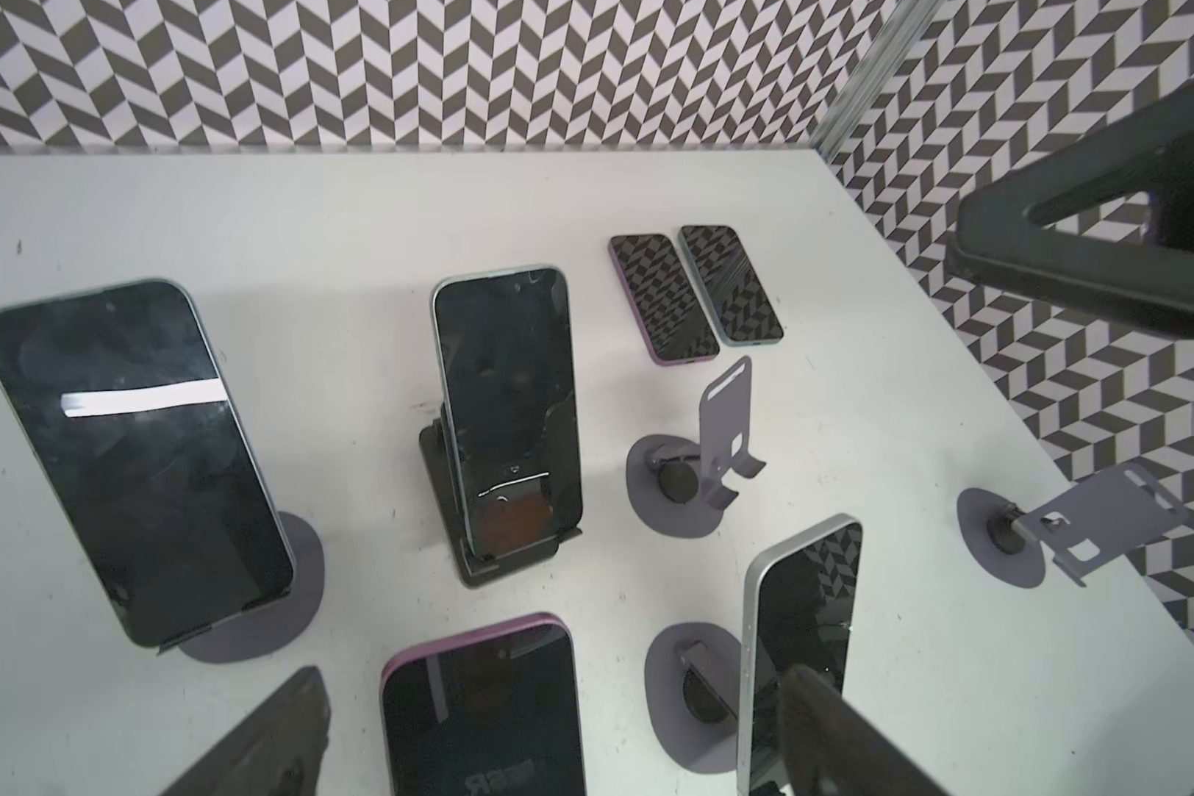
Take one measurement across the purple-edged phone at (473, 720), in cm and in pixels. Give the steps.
Physical size ≈ 7.5 cm
Opposite edges: (384, 728), (578, 711)
Size in pixels = √((578 - 384)² + (728 - 711)²) = 195 px
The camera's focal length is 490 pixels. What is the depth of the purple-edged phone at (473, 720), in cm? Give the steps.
Distance from the camera = focal length × physical size / size in pixels = 490 × 7.5 / 195 = 18.8 cm
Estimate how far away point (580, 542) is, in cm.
36.1
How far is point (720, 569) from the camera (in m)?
0.374
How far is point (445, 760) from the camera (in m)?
0.184
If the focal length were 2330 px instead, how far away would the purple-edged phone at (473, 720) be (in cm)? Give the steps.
Distance from the camera = focal length × physical size / size in pixels = 2330 × 7.5 / 195 = 89.6 cm
